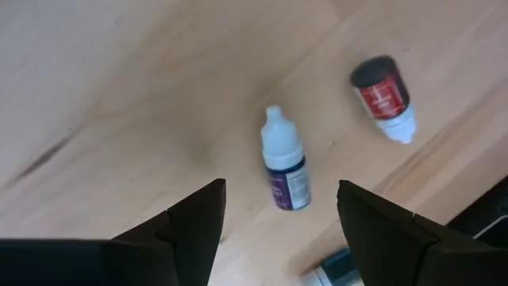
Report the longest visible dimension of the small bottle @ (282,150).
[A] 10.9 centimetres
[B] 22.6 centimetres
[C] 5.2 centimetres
C
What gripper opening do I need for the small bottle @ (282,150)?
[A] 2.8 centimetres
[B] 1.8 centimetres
B
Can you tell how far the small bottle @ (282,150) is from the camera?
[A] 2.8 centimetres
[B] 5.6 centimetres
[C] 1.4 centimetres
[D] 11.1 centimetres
D
